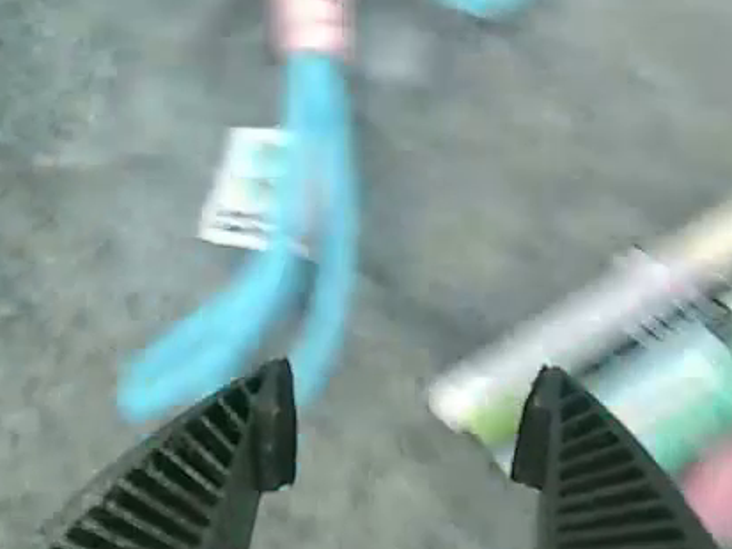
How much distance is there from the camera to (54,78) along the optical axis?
0.190 meters

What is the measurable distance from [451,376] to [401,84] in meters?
0.078

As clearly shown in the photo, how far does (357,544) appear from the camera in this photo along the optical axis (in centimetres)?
21.4

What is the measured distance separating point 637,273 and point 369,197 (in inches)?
2.88

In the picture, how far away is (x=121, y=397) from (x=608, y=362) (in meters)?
0.125

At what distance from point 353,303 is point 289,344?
0.020 m

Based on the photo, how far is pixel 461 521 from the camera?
0.218 metres

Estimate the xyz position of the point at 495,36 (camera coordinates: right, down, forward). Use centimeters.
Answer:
(3.4, -6.2, 20.7)

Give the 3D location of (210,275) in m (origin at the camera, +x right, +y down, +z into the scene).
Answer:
(-0.039, 0.000, 0.201)

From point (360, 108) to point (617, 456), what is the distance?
12.1 cm

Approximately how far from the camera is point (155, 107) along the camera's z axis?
0.639ft

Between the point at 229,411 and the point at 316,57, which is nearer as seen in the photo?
the point at 229,411

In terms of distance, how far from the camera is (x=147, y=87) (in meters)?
0.194

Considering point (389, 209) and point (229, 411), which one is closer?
point (229, 411)

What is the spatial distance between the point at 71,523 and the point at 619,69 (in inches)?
7.00

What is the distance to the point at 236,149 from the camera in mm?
199

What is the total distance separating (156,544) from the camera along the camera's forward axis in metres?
0.091

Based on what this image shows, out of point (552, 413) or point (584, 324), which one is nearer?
point (552, 413)

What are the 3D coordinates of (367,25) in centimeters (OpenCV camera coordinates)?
(0.0, -6.3, 20.1)

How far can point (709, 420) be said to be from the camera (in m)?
0.212

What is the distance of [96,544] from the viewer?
0.301 feet
